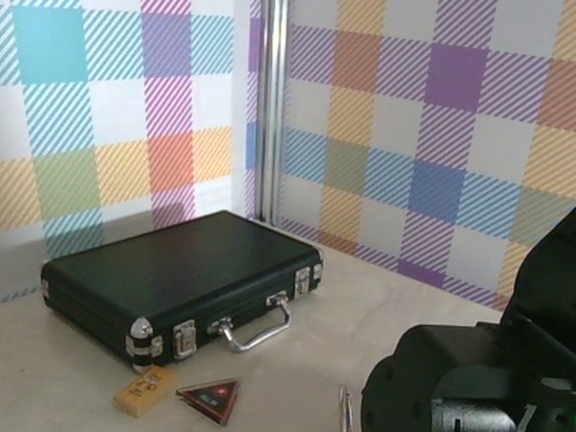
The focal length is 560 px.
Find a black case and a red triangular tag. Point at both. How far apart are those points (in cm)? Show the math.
Black case: at (156, 294), depth: about 60.7 cm
Red triangular tag: at (212, 400), depth: about 55.0 cm
Difference across the image: about 12.6 cm
Depth difference = 60.7 - 55.0 = 5.7 cm
Straight-line distance = sqrt(difference across the image^2 + depth difference^2) = sqrt(12.6^2 + 5.7^2) = 13.8 cm
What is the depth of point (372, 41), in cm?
87.7
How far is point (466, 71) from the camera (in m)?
0.81
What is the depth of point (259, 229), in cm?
80.9
